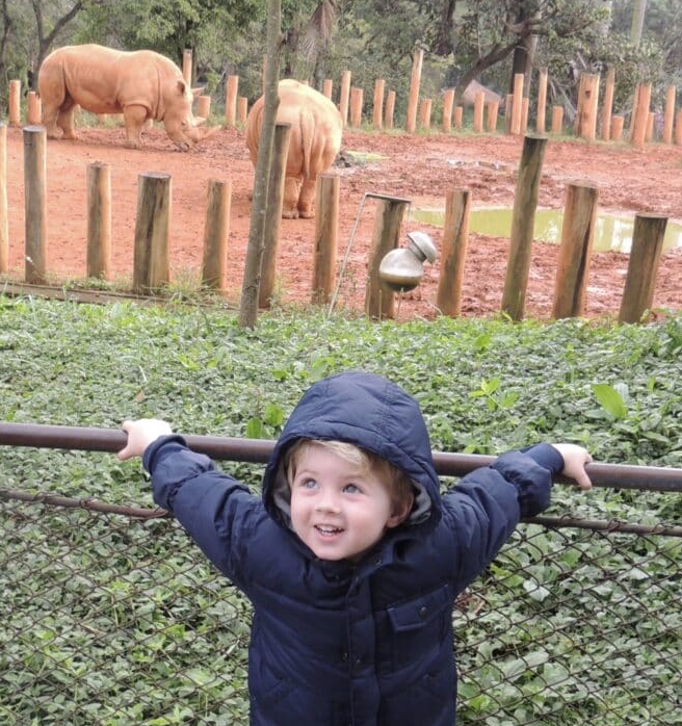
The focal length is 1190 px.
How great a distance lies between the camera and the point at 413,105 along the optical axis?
730 inches

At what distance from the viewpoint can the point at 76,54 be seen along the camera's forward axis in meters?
15.5

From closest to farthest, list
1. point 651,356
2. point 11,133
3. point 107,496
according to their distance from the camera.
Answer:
point 107,496 < point 651,356 < point 11,133

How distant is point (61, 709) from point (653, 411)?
8.44 feet

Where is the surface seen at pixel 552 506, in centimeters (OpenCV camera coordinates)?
(70, 47, 399)

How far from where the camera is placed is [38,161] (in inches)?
326

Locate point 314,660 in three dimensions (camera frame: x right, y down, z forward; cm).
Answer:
(-4, 50, 199)

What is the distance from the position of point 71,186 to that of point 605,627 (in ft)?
32.4

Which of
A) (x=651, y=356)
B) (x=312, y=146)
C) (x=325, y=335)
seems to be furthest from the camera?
(x=312, y=146)

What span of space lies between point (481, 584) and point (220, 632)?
2.65ft

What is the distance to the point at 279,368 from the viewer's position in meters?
5.43

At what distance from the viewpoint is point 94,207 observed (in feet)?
27.2

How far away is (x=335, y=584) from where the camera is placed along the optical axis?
6.39 ft

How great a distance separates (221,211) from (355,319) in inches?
48.8

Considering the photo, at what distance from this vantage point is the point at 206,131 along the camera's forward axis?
15.8 metres

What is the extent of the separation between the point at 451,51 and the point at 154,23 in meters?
7.05

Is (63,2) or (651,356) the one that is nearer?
(651,356)

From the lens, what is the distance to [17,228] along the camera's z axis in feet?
33.8

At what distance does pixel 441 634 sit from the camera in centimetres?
208

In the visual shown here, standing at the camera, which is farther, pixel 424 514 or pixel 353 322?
pixel 353 322

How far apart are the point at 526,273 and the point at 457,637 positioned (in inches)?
185

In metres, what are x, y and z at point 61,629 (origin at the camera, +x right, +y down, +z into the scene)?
(-0.82, 0.78, 3.47)

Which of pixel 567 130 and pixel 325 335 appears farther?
pixel 567 130
